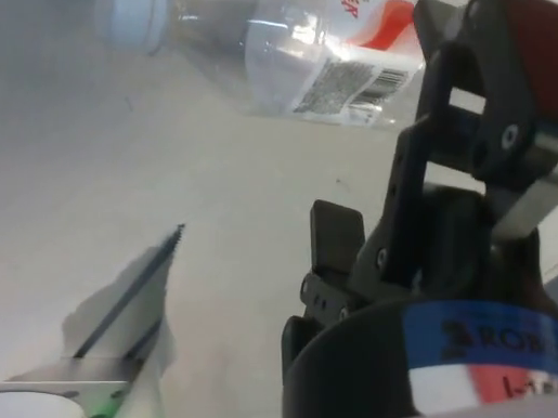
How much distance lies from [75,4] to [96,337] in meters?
0.280

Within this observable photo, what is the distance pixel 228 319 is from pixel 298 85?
29.7cm

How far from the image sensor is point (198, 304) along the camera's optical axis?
1.607ft

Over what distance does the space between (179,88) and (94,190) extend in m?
0.081

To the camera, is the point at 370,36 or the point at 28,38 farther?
the point at 28,38

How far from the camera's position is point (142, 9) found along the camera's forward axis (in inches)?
9.30

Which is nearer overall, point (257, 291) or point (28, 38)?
point (28, 38)

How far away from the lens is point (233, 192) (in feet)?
1.315

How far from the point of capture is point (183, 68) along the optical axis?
0.316m

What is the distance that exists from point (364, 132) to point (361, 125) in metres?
0.095

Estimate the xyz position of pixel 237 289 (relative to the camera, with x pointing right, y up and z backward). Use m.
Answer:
(-0.031, -0.060, -0.491)

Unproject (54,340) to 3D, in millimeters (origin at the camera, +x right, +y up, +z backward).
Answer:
(-155, -91, -466)

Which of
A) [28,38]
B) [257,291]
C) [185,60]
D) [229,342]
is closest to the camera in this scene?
[28,38]

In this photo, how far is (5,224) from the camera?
364 millimetres

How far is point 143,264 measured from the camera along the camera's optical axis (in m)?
0.431

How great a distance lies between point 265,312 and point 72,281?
6.60 inches

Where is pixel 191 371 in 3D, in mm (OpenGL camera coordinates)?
(-75, -140, -571)

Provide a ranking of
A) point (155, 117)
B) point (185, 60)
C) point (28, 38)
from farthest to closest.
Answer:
point (155, 117), point (185, 60), point (28, 38)

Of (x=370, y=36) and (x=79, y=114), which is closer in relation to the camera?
(x=370, y=36)

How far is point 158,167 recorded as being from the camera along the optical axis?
36.4 cm

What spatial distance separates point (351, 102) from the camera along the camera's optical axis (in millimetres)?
286

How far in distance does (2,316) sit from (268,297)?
7.37 inches

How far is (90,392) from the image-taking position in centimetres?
50.9
